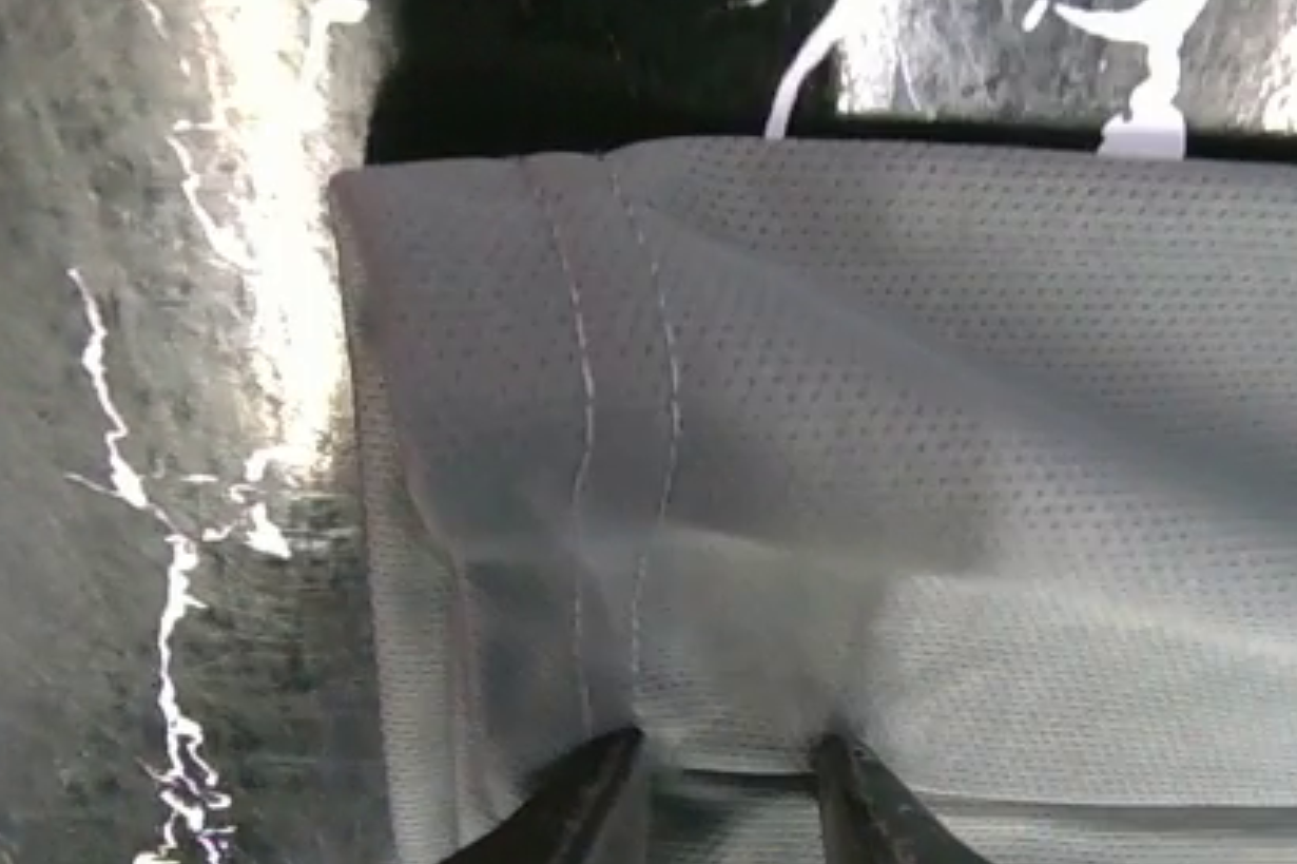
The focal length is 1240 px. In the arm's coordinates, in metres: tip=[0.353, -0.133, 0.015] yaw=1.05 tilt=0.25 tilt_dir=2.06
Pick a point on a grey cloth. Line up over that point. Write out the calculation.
Grey cloth: at (1257, 530)
Where the gripper would land: (723, 763)
Error right in the picture: about 0.053 m
Error up in the picture: about 0.036 m
Picture right, in the arm's axes = (cos(yaw), sin(yaw)) = (cos(1.05), sin(1.05)) = (0.498, 0.867)
Picture up, in the arm's axes = (-sin(yaw), cos(yaw)) = (-0.867, 0.498)
Move = error right * picture right + error up * picture up = 0.053 * (0.498, 0.867) + 0.036 * (-0.867, 0.498) = (-0.005, 0.064) m
New position = tip + move = (0.353, -0.133) + (-0.005, 0.064) = (0.348, -0.069) m
Length of the move = sqrt((-0.005)^2 + 0.064^2) = 0.064 m
Already lined up (within 0.02 m)? 0.064 >= 0.02, so no
